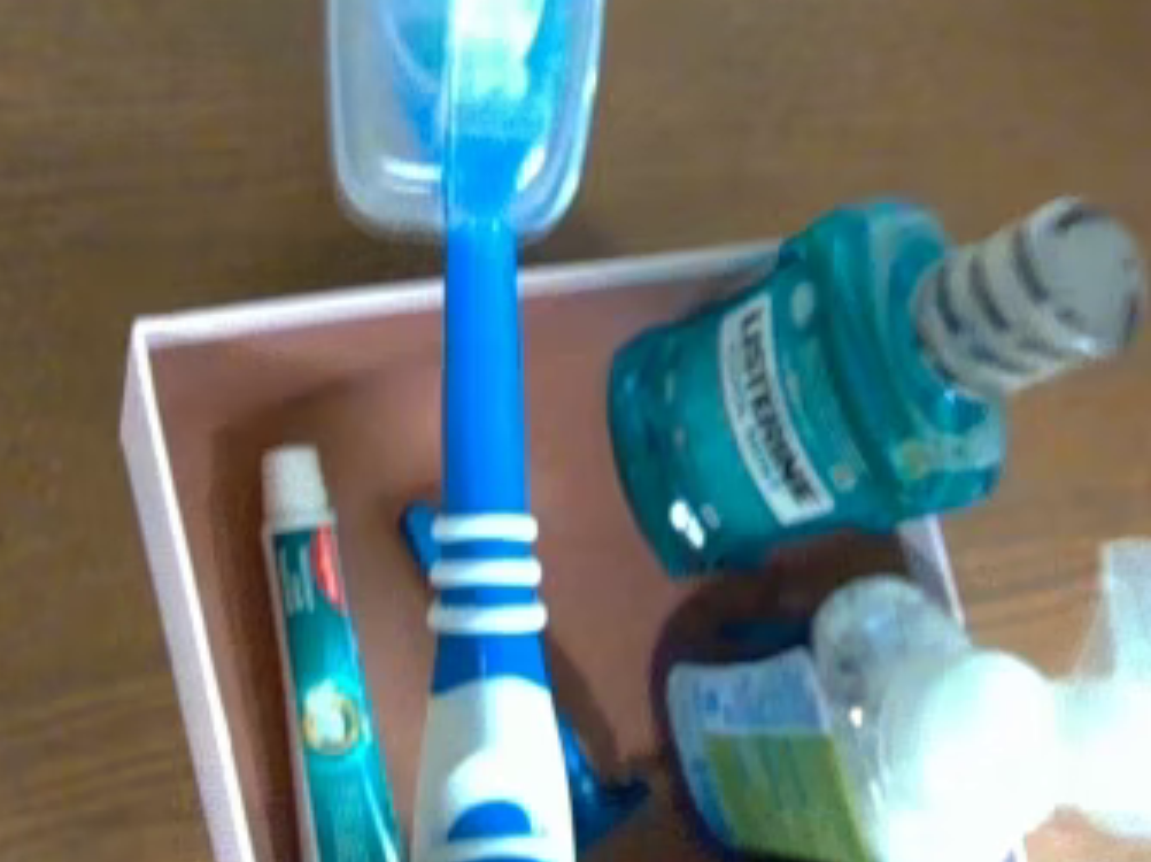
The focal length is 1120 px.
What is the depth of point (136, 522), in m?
0.319
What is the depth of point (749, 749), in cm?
30.8
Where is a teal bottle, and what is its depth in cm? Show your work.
Pixel: (804, 405)
Edges: (834, 214), (924, 515)
Size in pixels = √((924 − 834)² + (515 − 214)²) = 314 px
Real size ≈ 7.4 cm
Distance = focal length × real size ÷ size in pixels = 1120 × 7.4 ÷ 314 = 26.4 cm
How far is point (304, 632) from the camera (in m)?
0.312
